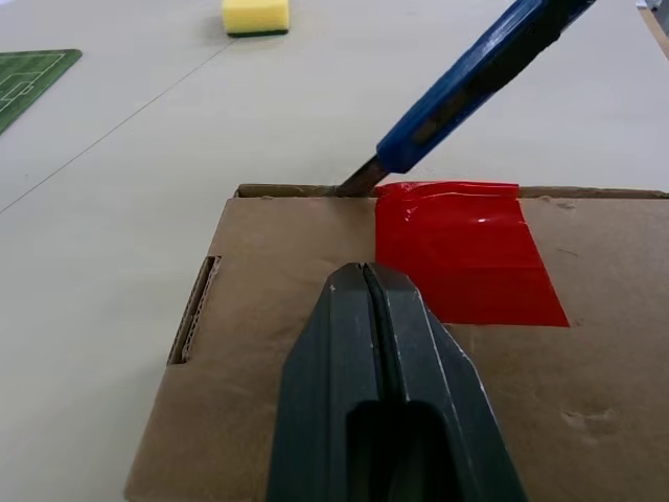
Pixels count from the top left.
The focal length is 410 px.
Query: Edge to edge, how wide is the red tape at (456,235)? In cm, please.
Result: about 4.4 cm
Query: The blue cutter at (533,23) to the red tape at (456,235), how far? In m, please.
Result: about 0.054 m
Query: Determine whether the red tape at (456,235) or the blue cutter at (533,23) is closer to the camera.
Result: the blue cutter
